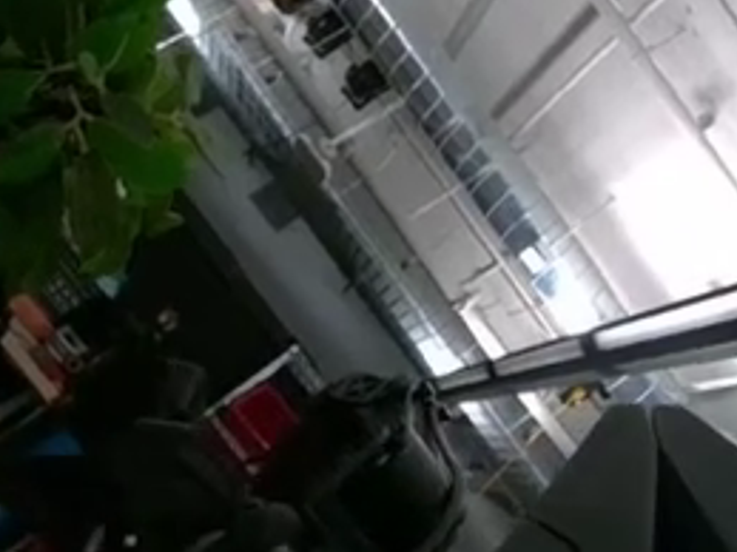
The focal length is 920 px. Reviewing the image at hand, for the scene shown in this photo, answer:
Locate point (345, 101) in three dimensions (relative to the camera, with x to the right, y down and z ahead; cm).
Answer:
(-10.6, -103.3, 562.4)

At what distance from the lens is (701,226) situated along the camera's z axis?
3.827 metres

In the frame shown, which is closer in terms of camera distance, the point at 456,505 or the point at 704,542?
the point at 704,542

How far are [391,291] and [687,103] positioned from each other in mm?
2782

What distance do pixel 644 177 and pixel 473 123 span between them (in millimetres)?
1131

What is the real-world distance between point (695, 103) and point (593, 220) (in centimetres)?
121.9

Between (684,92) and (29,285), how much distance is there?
3.356 m

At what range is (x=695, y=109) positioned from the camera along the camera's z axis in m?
3.465

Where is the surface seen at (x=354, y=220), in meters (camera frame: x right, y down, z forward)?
(-0.060, -0.343, 5.897)

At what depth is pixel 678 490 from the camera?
7.9cm

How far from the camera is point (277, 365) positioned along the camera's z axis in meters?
5.719

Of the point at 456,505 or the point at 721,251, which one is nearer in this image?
the point at 456,505

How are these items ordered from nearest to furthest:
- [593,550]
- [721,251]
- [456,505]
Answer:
[593,550], [456,505], [721,251]

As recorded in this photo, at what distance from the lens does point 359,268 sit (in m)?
5.989

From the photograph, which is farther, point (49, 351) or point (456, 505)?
point (49, 351)

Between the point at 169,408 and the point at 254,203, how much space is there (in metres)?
5.506

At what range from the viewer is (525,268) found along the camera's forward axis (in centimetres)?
513.8

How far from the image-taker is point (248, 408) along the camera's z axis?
5.582m

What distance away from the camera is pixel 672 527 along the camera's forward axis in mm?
80

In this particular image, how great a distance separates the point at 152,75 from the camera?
46.7cm

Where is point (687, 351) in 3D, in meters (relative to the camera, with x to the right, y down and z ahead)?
(1.034, 0.246, 2.869)

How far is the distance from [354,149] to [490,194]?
1106 mm

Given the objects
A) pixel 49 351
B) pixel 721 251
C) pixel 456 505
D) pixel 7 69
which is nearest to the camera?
pixel 7 69
